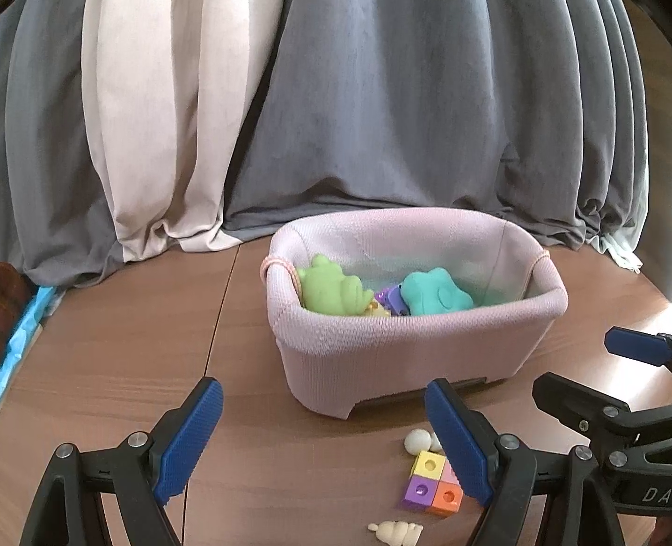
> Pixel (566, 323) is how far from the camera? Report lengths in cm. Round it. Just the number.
29
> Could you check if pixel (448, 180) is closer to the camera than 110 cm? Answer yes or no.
Yes
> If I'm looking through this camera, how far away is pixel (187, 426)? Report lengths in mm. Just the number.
72
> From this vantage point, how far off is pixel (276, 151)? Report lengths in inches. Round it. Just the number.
15
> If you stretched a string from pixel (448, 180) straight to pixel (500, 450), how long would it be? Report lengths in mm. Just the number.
501
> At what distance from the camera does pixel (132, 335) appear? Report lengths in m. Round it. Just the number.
0.29
